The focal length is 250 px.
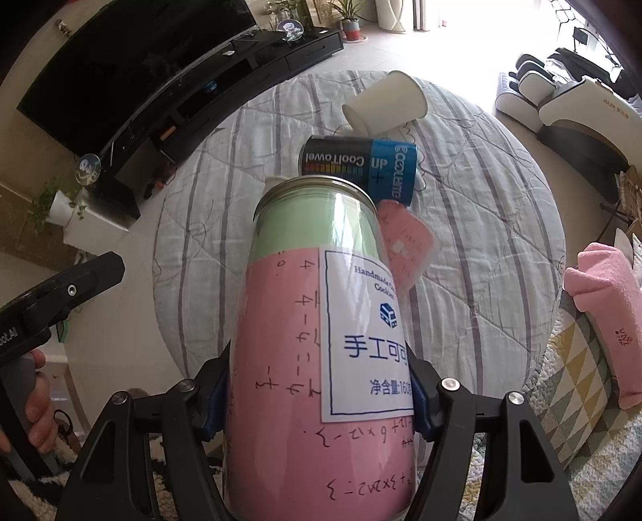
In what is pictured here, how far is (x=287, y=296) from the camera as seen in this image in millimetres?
83

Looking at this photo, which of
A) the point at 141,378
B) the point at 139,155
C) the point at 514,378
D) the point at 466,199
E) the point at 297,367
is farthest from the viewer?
the point at 139,155

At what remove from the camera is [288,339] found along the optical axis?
74 mm

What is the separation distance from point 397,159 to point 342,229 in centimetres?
13.3

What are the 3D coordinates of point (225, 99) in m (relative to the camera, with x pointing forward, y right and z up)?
(1.192, -0.571, 1.100)

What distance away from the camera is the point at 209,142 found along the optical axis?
33.1 cm

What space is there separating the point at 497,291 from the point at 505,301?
0.047ft

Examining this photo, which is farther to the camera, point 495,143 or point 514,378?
point 495,143

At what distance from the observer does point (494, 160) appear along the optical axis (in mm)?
225

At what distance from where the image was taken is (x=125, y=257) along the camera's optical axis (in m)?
1.302

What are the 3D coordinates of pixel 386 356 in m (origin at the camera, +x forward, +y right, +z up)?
(0.076, 0.023, -0.027)

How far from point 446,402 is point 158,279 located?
0.342 meters

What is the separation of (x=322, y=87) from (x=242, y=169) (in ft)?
0.628

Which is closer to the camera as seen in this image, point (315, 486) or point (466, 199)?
point (315, 486)

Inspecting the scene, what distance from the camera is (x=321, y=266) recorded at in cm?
8.8

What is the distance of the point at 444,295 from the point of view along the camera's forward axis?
0.211 meters

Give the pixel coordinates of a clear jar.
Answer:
(321, 345)

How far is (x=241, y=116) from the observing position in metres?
0.331
